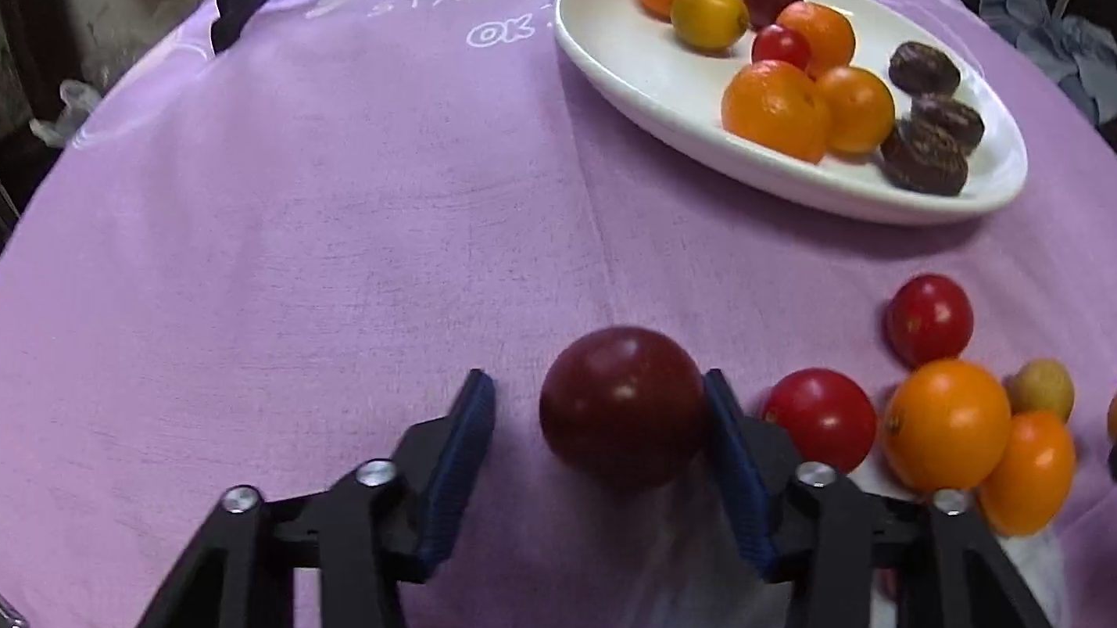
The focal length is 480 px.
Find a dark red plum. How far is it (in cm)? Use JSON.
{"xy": [623, 407], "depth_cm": 9.1}
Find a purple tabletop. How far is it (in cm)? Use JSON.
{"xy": [328, 218], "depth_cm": 16.0}
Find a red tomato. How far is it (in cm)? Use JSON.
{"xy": [821, 419], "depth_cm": 9.7}
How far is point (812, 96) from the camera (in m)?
0.15
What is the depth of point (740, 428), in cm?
9.0
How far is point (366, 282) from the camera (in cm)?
14.4
